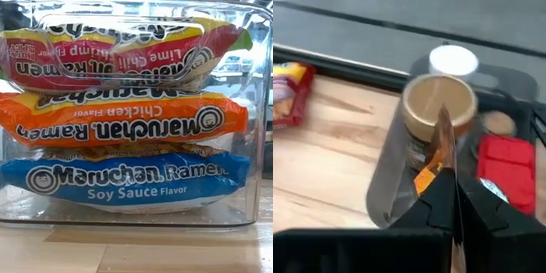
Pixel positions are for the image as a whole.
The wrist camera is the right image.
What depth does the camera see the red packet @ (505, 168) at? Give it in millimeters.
Depth: 201 mm.
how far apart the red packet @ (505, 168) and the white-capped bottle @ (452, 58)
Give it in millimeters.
115 mm or so.
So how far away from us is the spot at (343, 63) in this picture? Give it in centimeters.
Maybe 37.7 cm.
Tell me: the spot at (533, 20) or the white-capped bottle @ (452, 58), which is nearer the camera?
The white-capped bottle @ (452, 58).
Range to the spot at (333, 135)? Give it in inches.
The camera is 12.7 in from the spot at (333, 135).
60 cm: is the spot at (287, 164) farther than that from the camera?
no
